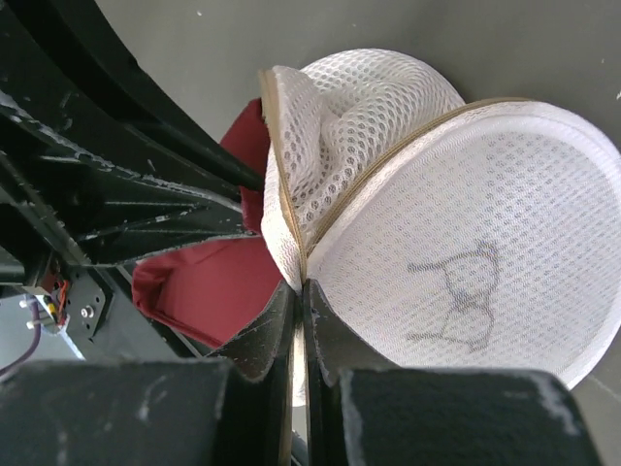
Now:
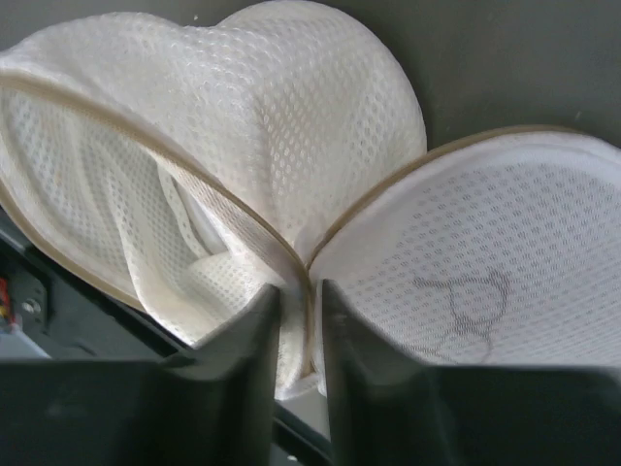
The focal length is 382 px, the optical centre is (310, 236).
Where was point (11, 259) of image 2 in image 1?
[80, 265]
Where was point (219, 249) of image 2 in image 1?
hidden
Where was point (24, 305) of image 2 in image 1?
[82, 310]
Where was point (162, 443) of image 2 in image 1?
on the gripper
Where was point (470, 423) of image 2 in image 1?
on the gripper
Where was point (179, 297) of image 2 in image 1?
hidden
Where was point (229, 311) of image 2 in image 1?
hidden
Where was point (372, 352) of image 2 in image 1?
on the gripper
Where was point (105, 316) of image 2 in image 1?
[158, 336]
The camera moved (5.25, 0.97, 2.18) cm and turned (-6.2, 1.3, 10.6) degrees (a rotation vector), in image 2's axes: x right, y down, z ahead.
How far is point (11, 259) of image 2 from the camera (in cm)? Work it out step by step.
In image 1: (80, 265)
Lens distortion: small
With the camera's turn undone = (80, 265) rotated by (6.2, -1.3, -10.6) degrees = (76, 267)
Shift in x = 76 - 11 = 65 px
Pixels from centre = 76 - 310 = -234 px
Depth = (focal length * move right - pixels from centre * move ahead) / shift = (382 * 5.25 - (-234) * 2.18) / 65 = (2005.5 - (-510.12)) / 65 = 2515.62 / 65 = 38.7 cm
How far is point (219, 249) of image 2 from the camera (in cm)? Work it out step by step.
In image 1: hidden, so can't triangulate
Depth ≈ 19.2 cm
